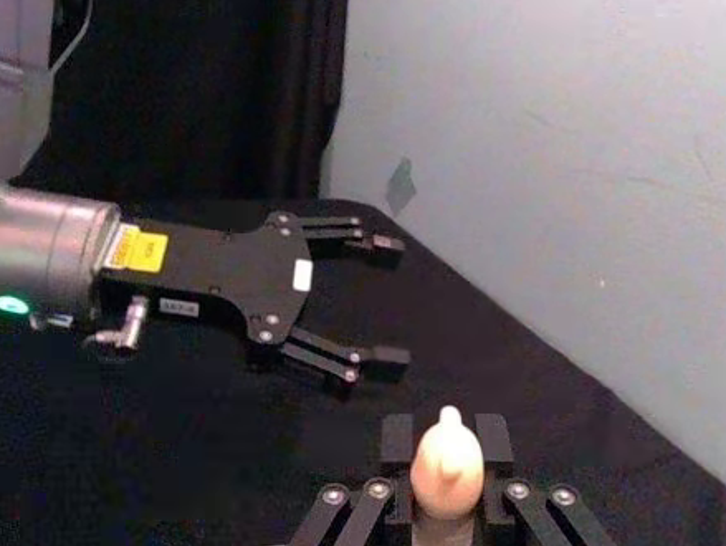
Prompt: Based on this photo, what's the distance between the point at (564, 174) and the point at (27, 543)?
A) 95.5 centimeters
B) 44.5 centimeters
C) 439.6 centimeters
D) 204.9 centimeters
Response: B

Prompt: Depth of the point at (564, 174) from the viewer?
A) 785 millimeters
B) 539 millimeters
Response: B

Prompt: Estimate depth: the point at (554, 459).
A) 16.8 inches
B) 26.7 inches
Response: A

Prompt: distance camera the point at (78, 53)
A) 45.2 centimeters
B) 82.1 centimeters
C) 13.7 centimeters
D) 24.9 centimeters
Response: B

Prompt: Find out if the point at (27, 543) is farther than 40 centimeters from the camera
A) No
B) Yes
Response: A

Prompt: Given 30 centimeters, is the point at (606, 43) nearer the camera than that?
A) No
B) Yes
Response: A

